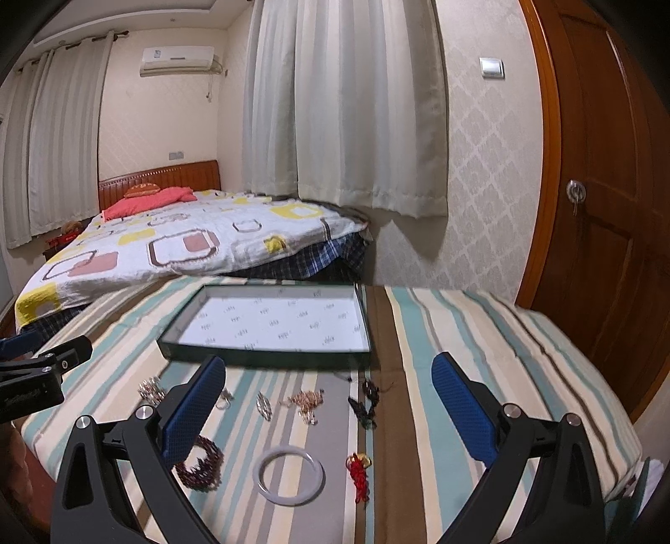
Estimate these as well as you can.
**Question:** If I'm looking through this camera, how far away is the striped cloth @ column 460, row 334?
**Answer:** It's about 41.5 centimetres away.

**Question:** Tell me the distance from the viewpoint to pixel column 482, row 268.
**Answer:** I'd say 80.7 centimetres.

**Question:** In this image, is the tray @ column 268, row 358 over 20 centimetres away from the camera?
**Answer:** yes

**Question:** What's the depth of pixel column 498, row 191 in this frame?
**Answer:** The camera is 67.4 centimetres from pixel column 498, row 191.

